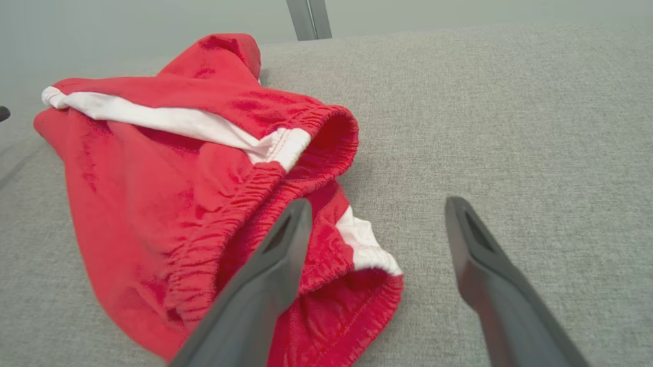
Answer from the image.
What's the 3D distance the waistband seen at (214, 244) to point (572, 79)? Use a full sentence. The distance separating the waistband seen at (214, 244) and point (572, 79) is roughly 0.268 m.
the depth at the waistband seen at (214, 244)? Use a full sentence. The depth of the waistband seen at (214, 244) is 0.128 m.
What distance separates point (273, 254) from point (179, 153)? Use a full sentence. Point (179, 153) lies at a distance from point (273, 254) of about 0.140 m.
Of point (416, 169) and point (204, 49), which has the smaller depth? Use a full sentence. Of point (204, 49) and point (416, 169), the one nearer the lens is point (416, 169).
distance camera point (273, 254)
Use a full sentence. From the lens, point (273, 254) is about 0.086 m away.
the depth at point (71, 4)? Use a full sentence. The distance between the lens and point (71, 4) is 0.766 m.
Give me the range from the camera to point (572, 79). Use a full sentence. The camera is separated from point (572, 79) by 0.234 m.
